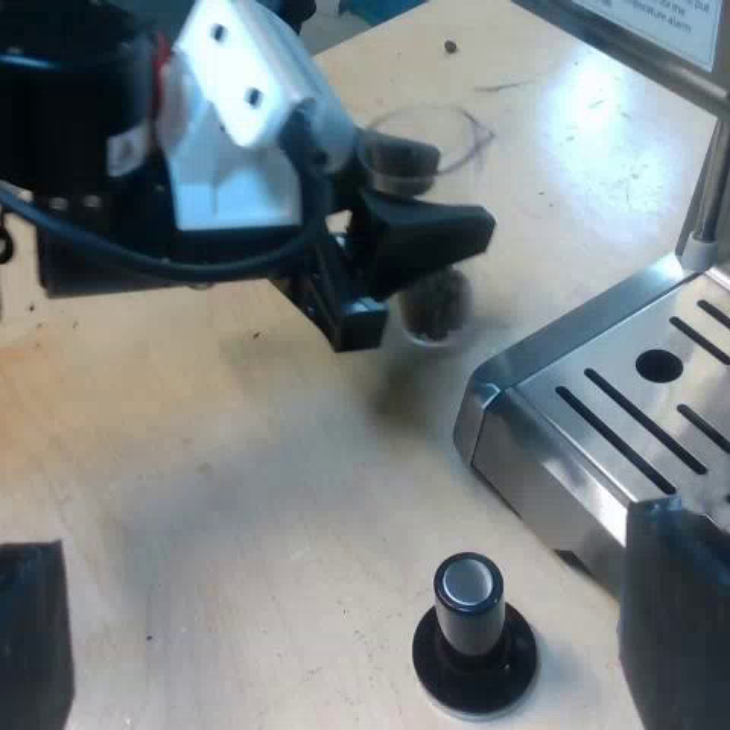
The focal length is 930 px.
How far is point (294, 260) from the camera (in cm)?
37.3
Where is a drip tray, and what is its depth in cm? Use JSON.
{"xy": [676, 402], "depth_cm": 38.4}
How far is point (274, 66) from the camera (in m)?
0.315
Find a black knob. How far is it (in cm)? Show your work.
Position in the image: (473, 653)
Endpoints: (415, 667), (518, 611)
Span in the image = √((518 - 415)² + (667 - 611)²) = 117 px
Physical span ≈ 4.8 cm
Distance = focal length · physical span / span in the image = 930 · 4.8 / 117 = 38.2 cm
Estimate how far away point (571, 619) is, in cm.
39.0
